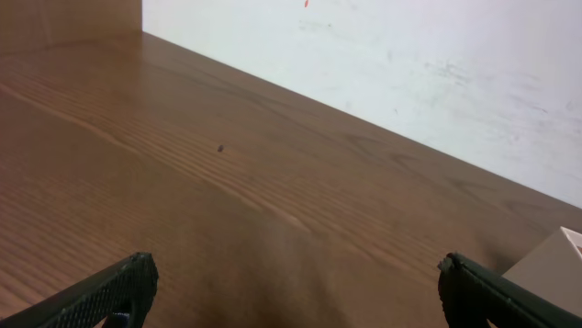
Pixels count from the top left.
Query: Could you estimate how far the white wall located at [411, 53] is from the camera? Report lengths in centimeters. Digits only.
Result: 51.9
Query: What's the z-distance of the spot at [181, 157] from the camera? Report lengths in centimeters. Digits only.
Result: 37.2
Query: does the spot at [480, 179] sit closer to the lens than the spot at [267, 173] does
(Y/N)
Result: N
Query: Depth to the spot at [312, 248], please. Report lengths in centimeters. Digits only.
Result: 31.4
